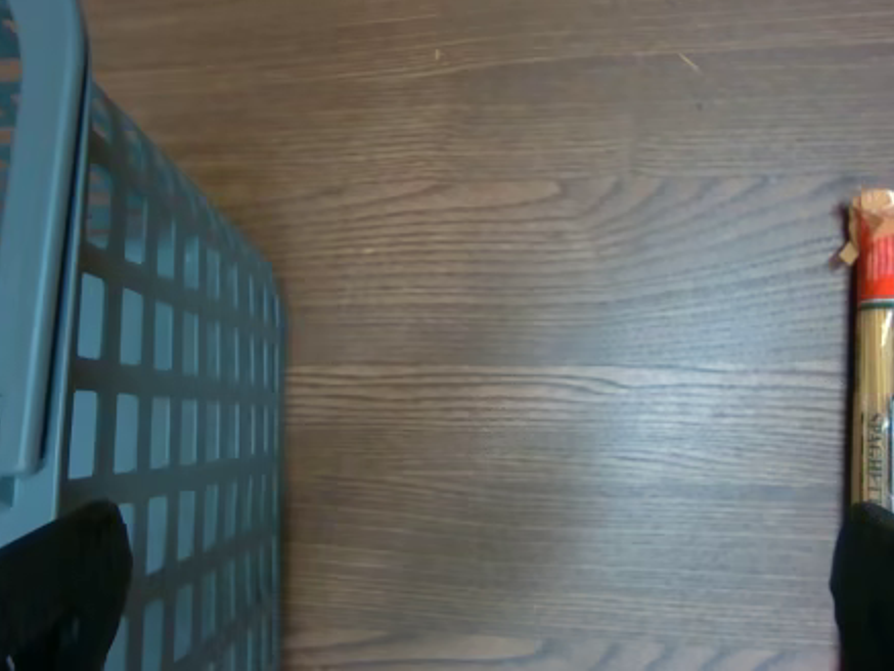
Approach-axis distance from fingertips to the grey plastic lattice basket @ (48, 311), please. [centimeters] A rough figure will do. 7
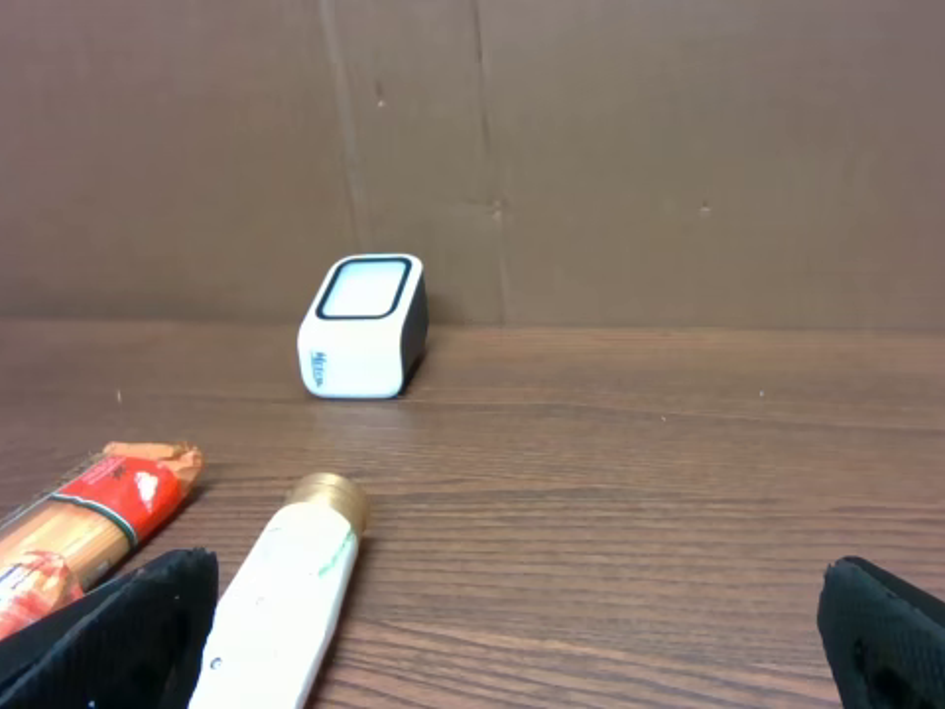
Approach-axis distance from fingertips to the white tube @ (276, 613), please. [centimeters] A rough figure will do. 14
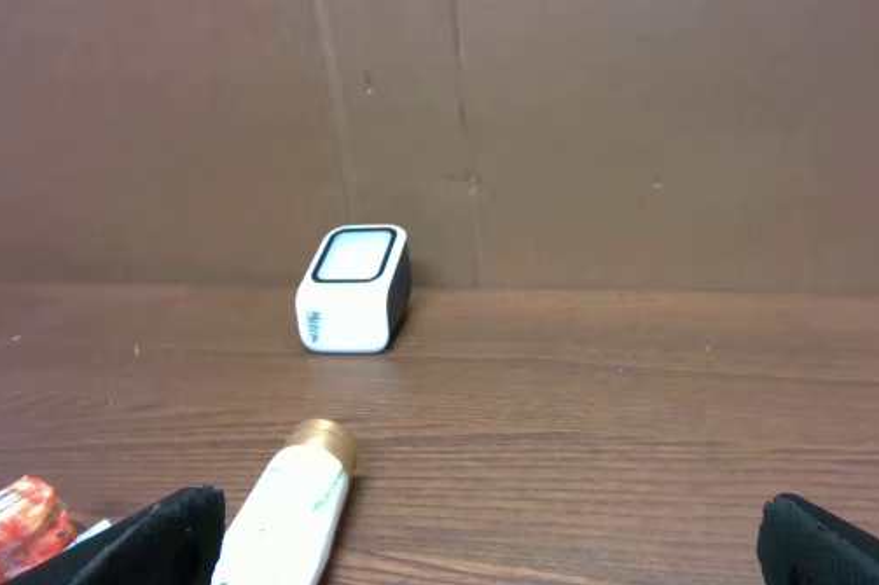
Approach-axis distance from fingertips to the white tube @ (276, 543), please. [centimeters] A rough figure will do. 14
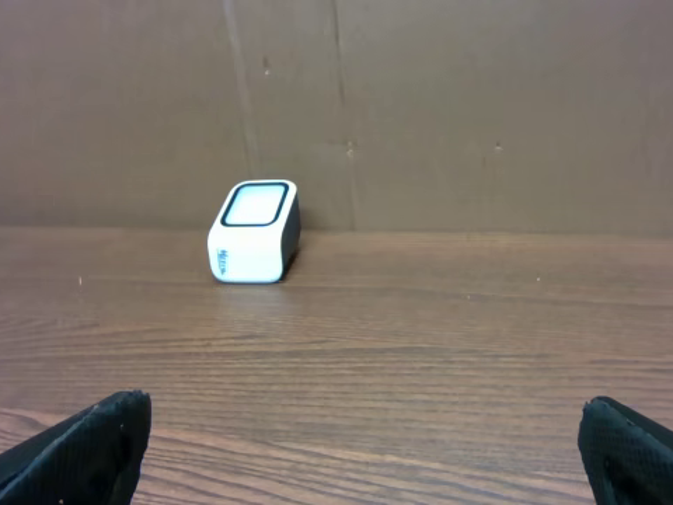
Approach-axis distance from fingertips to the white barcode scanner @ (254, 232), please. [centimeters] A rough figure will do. 41
